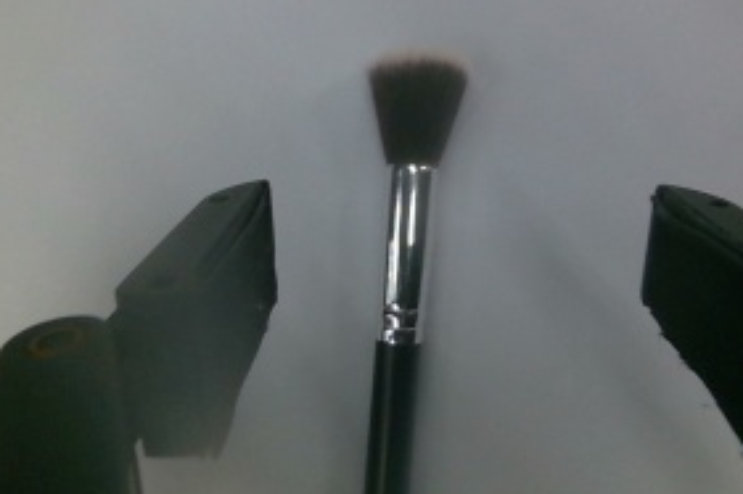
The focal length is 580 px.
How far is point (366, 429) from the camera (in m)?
0.155
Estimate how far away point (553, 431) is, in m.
0.151
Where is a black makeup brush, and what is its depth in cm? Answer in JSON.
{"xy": [416, 83], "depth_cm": 14.4}
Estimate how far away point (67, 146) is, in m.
0.166
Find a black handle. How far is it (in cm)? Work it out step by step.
Location: (395, 357)
Edge pixels: (370, 421), (412, 424)
Span in the image = sqrt((412 - 370)^2 + (424 - 421)^2) = 42 px
Physical span: about 1.1 cm
Distance from the camera = focal length * physical span / span in the image = 580 * 1.1 / 42 = 15.2 cm
